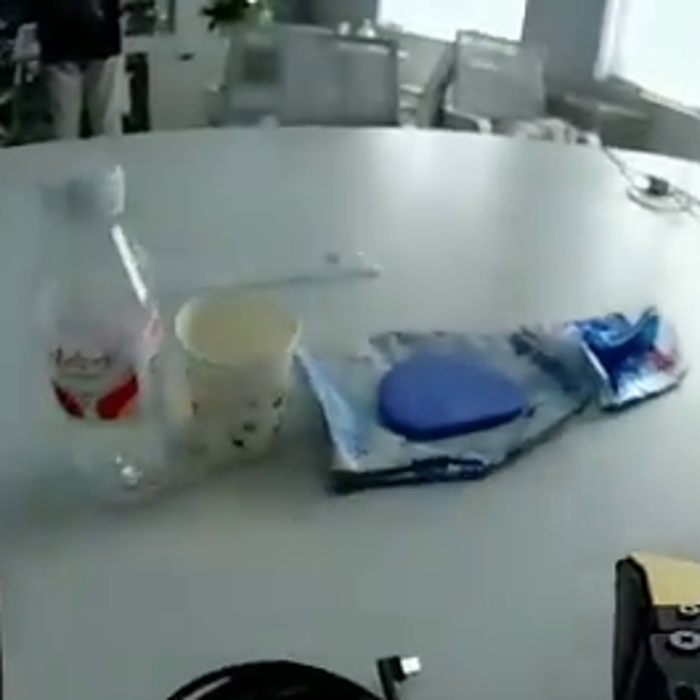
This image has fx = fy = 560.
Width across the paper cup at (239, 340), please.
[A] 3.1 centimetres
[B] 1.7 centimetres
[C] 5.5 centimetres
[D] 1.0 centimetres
[C]
